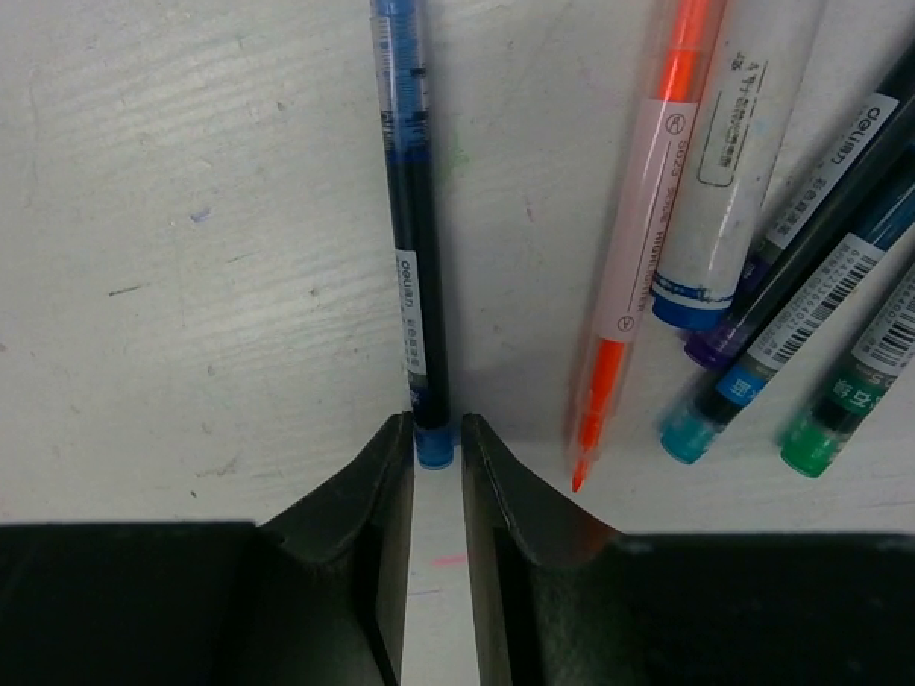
### which way to nudge the arm for the blue pen at [694, 427], left or right
Looks like right.

### From fingertips to the blue-topped cap at [688, 317], what's the distance?
It measures 6.3 cm.

### What's the fingertip-to-target distance if the target is the blue cap at [434, 443]?
Looks like 1.0 cm.

### Checking: how far is the blue pen at [694, 427] from my camera right now?
Depth: 13.4 cm.

